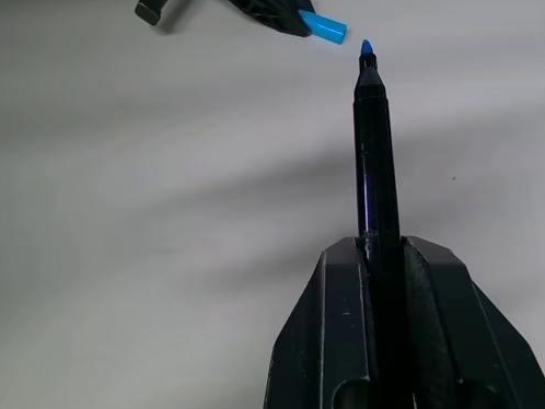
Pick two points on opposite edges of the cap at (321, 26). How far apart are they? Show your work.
Real size ≈ 2.7 cm
Opposite edges: (305, 21), (345, 35)
Size in the image = √((345 - 305)² + (35 - 21)²) = 42 px
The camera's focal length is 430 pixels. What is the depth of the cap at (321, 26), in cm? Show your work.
Distance = focal length × real size / size in the image = 430 × 2.7 / 42 = 27.6 cm
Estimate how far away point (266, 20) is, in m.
0.274
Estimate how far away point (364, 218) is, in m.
0.099
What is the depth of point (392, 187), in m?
0.101
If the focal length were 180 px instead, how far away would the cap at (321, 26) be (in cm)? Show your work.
Distance = focal length × real size / size in the image = 180 × 2.7 / 42 = 11.6 cm
